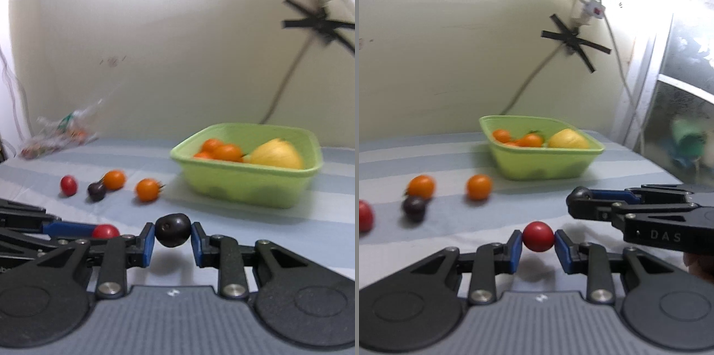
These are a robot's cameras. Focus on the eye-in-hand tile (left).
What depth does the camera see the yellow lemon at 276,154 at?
Maybe 20.7 cm.
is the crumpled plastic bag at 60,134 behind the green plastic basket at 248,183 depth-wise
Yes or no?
yes
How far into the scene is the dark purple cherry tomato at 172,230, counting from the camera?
Looks like 14.3 cm.
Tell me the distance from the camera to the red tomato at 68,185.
Depth: 30.0 cm.
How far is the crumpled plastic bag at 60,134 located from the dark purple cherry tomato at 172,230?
My estimate is 59.2 cm.
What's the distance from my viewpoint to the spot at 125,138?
It's about 59.2 cm away.
